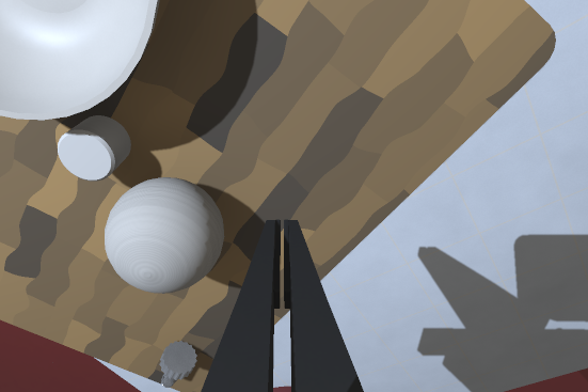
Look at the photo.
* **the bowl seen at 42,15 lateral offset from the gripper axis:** 12 centimeters to the left
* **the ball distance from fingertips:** 9 centimeters
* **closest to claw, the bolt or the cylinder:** the cylinder
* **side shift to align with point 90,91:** 9 centimeters to the left
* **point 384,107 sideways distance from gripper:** 6 centimeters to the right
